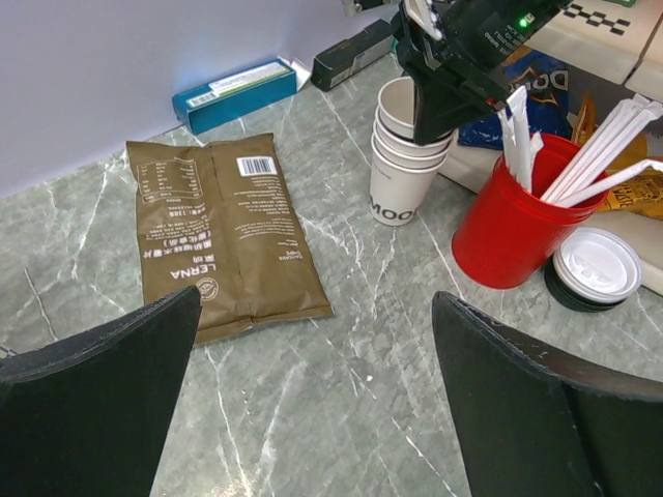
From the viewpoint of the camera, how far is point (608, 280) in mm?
461

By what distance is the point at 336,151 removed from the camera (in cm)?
59.7

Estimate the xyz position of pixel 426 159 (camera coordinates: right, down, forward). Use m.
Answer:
(0.099, -0.094, 0.419)

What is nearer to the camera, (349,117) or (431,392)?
(431,392)

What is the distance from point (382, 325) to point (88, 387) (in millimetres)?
392

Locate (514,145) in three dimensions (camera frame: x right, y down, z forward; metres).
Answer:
(0.159, -0.091, 0.348)

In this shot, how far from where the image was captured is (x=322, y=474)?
1.209 feet

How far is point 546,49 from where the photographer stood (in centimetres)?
39.8

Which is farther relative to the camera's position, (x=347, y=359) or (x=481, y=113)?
(x=347, y=359)

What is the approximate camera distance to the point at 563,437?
0.216 feet

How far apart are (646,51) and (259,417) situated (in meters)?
0.511

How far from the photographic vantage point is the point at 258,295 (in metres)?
0.430

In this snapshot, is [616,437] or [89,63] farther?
[89,63]

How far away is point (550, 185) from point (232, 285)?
0.370 m

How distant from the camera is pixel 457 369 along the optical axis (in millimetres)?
119

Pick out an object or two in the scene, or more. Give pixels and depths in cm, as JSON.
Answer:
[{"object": "blue box", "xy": [233, 92], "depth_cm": 59.3}, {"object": "brown coffee pouch", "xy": [223, 233], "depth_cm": 46.9}, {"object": "white lid", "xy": [596, 264], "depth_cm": 47.1}]

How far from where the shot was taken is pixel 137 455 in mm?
103

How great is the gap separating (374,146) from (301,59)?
0.329m
